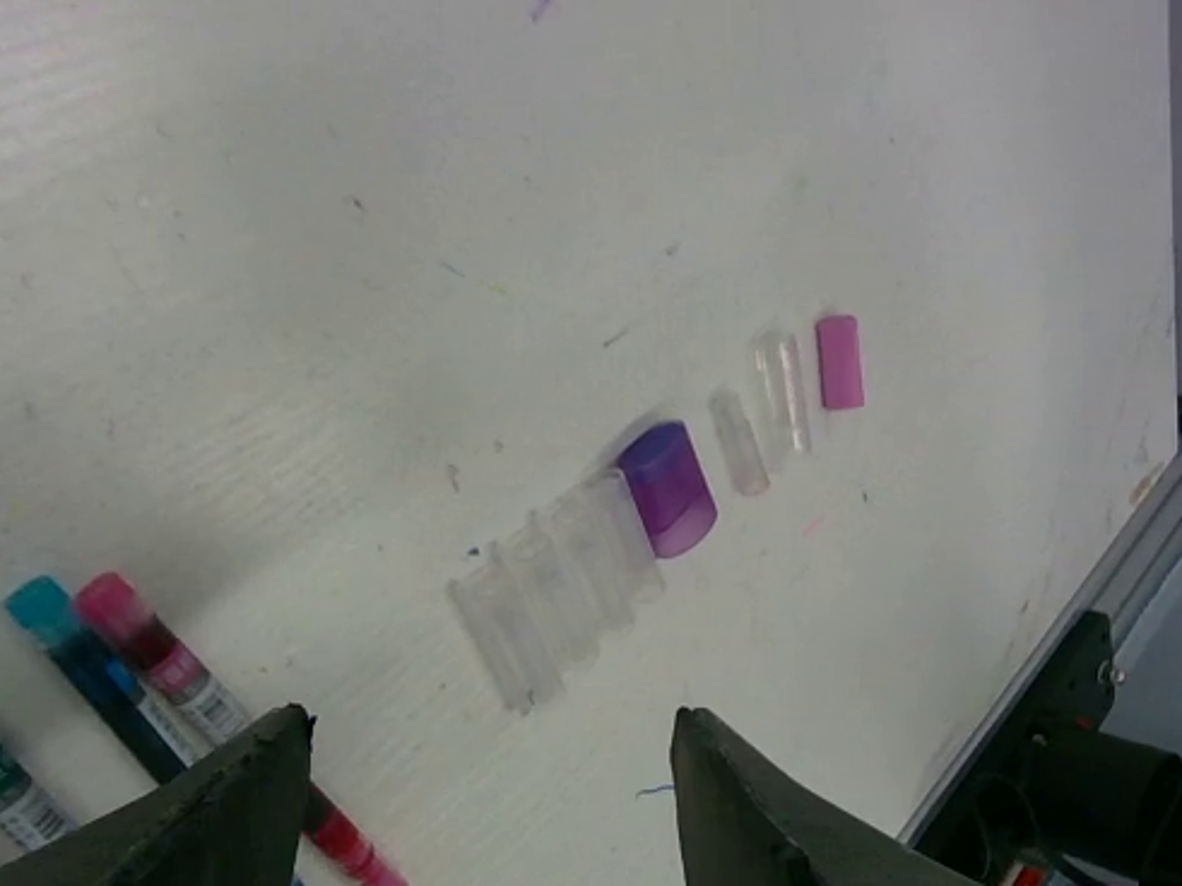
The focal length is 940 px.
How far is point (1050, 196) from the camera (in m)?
0.407
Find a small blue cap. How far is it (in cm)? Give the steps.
Position in the image: (42, 607)
Opposite edges: (22, 587), (72, 636)
Apparent size = √((72 − 22)² + (636 − 587)²) = 70 px
Physical size ≈ 1.2 cm
Distance = focal length × physical size / apparent size = 940 × 1.2 / 70 = 16.1 cm
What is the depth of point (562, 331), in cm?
24.3
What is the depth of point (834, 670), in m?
0.360
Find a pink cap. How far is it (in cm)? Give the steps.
Position in the image: (838, 331)
Opposite edges: (836, 316), (843, 407)
Apparent size = √((843 − 836)² + (407 − 316)²) = 91 px
Physical size ≈ 3.0 cm
Distance = focal length × physical size / apparent size = 940 × 3.0 / 91 = 31.0 cm
